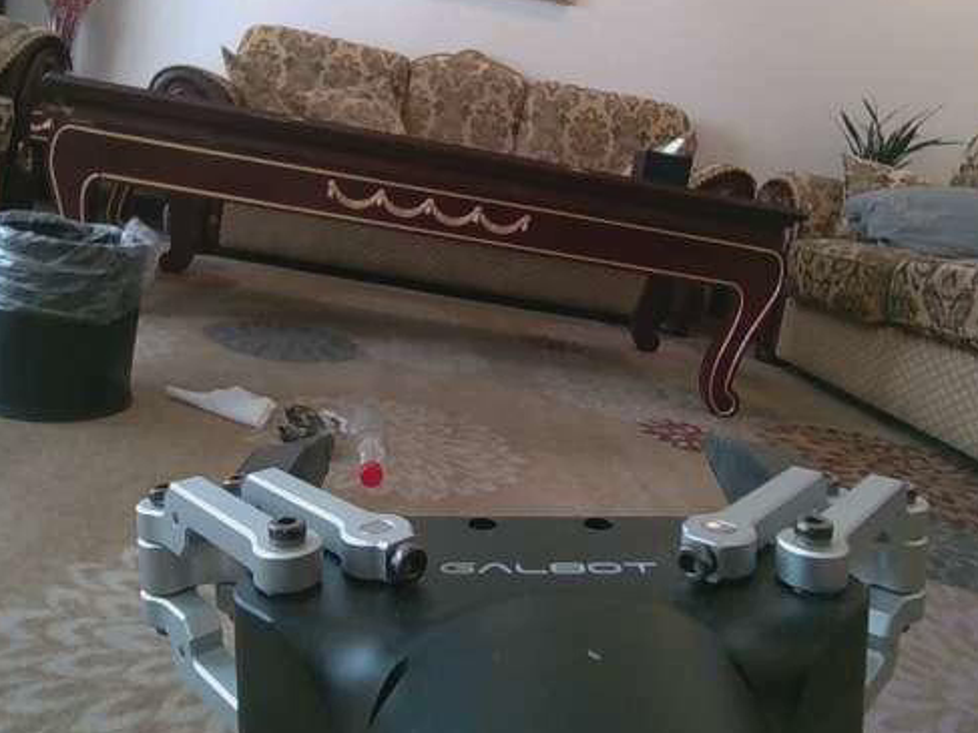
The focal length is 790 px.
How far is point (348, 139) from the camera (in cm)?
167.1
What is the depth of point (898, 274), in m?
1.963
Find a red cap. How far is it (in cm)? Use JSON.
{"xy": [372, 476], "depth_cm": 104.5}
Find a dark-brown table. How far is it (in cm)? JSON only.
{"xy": [414, 193], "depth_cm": 174.5}
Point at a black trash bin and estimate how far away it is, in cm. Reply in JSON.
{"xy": [53, 316], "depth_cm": 108.4}
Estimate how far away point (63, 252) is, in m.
1.076
